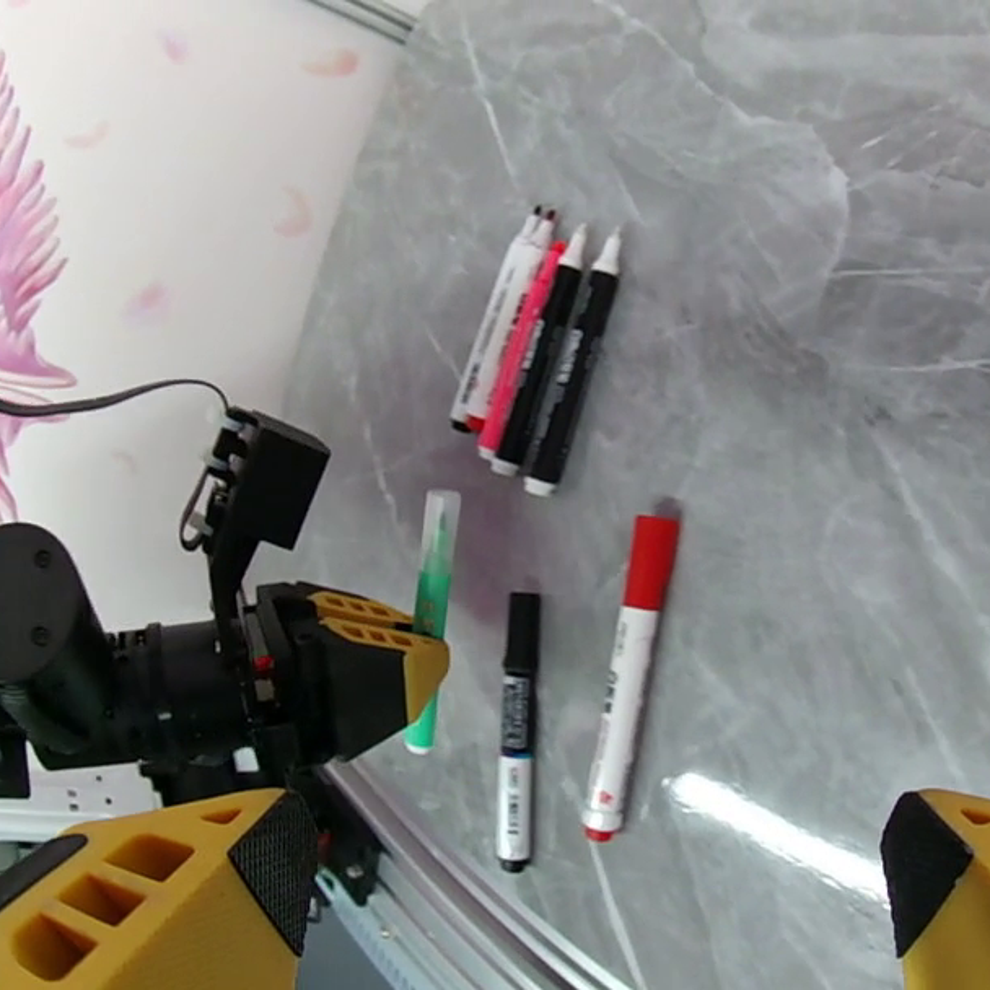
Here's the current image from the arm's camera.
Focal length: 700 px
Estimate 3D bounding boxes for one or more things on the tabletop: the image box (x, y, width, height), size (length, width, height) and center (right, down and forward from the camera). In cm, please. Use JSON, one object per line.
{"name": "red and white marker", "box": [583, 516, 98, 326], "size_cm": [14.2, 1.4, 1.6], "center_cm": [5.7, 8.0, 27.5]}

